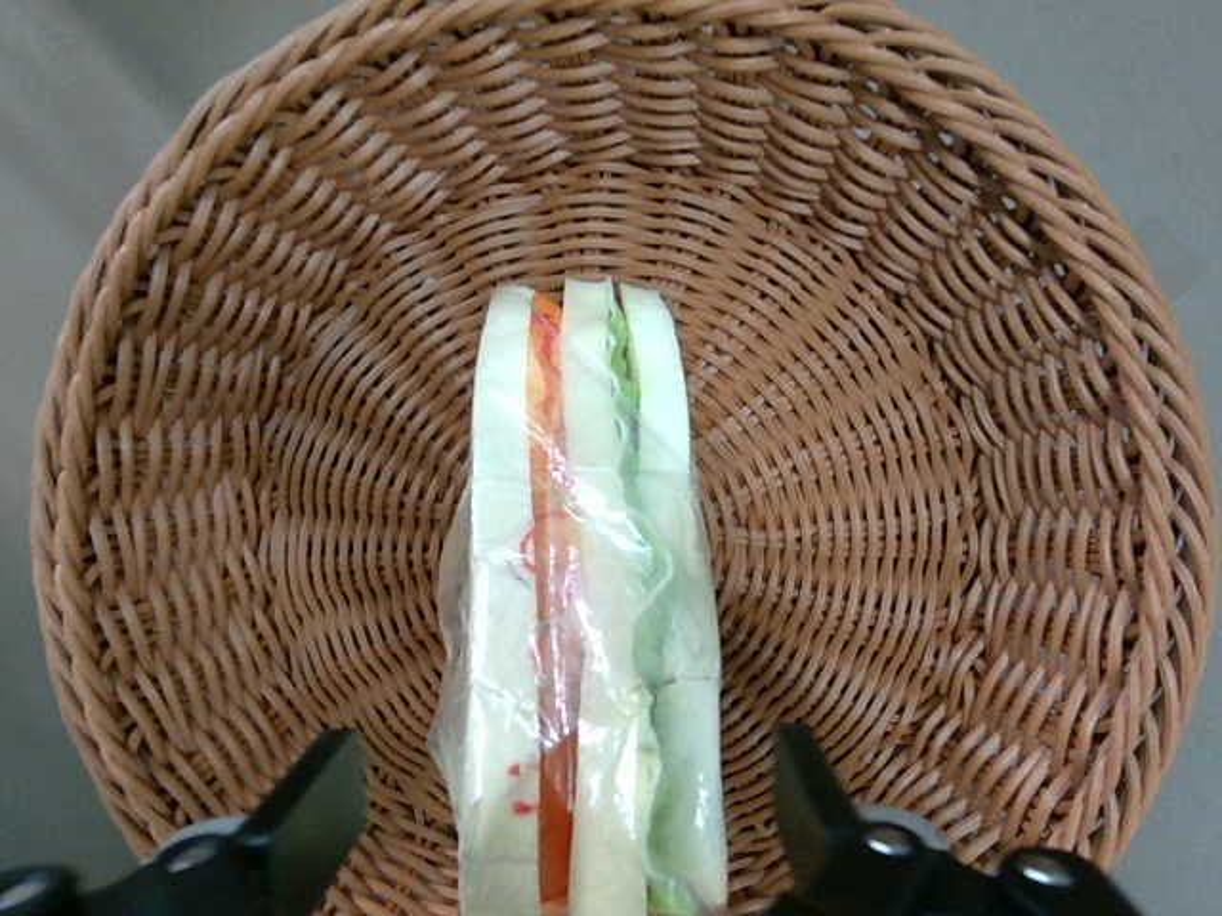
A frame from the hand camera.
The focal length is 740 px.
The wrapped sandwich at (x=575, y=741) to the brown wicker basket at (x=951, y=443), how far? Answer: 14.2 centimetres
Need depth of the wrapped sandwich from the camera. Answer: 12.7 centimetres
